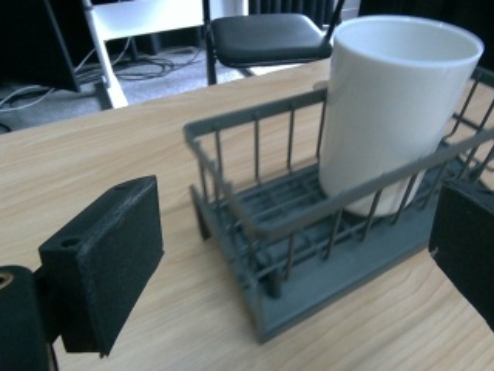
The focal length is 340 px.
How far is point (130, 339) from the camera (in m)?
0.20
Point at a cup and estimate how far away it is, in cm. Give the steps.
Pixel: (399, 112)
Endpoints: (327, 101), (450, 115)
Apparent span = √((450 - 327)² + (115 - 101)²) = 124 px
Actual span ≈ 6.3 cm
Distance = focal length · actual span / apparent span = 340 · 6.3 / 124 = 17.3 cm
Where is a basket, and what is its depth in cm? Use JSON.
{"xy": [304, 251], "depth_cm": 21.3}
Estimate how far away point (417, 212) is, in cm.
25.5
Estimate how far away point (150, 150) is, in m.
0.34
